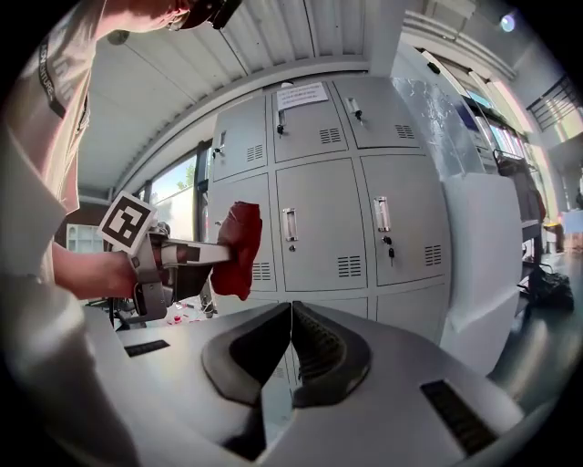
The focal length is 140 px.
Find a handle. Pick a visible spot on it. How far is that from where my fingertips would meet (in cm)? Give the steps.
Where the fingertips would meet: pixel (284, 298), depth ≈ 10.7 cm
Handle: pixel (290, 229), depth ≈ 43.6 cm
Forward = object depth - fingertip depth = 43.6 - 10.7 = 32.9 cm
Right of the fingertips ≈ -0.2 cm
Down from the fingertips ≈ -6.7 cm
Total distance = √(forward² + right² + down²) = √(32.9² + (-0.2)² + (-6.7)²) = 33.6 cm
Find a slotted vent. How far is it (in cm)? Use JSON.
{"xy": [404, 130], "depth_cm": 34.8}
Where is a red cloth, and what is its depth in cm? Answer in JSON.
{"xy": [231, 277], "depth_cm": 18.6}
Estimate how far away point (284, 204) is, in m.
0.443
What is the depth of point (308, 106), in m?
0.433
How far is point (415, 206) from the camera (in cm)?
34.7
